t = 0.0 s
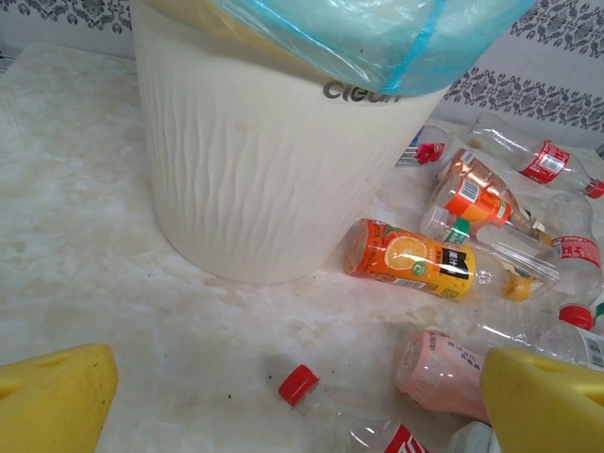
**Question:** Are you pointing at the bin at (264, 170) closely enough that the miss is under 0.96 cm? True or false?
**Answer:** false

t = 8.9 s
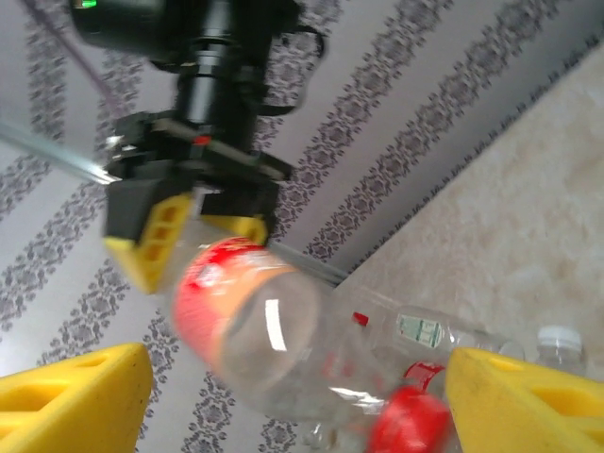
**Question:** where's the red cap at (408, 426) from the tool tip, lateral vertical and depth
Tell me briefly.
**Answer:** It needs 3.5 cm to the right, 3.6 cm down and 0.9 cm forward.

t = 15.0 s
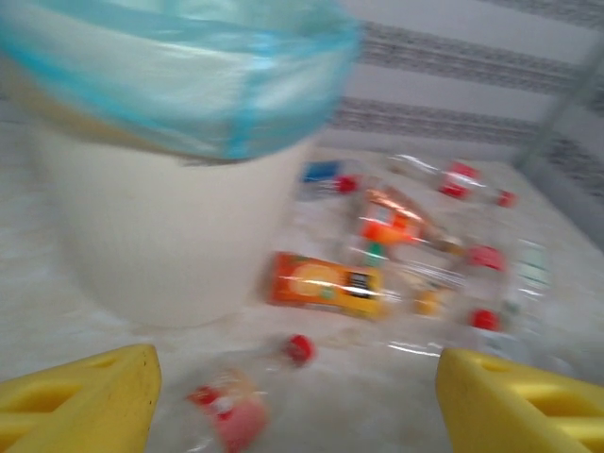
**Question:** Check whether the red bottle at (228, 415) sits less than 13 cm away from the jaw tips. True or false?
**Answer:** false

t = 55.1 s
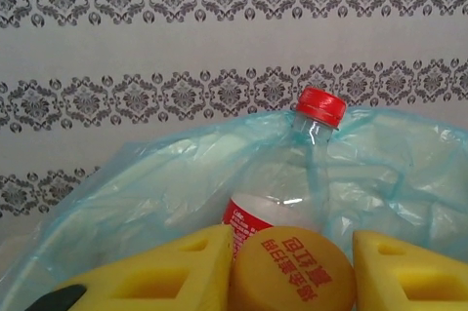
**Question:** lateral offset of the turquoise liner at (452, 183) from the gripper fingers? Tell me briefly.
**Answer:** 10.0 cm to the right to line up with the turquoise liner at (452, 183).

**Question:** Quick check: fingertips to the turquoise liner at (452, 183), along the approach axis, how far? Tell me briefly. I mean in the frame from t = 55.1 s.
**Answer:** Estimated 12.5 cm.

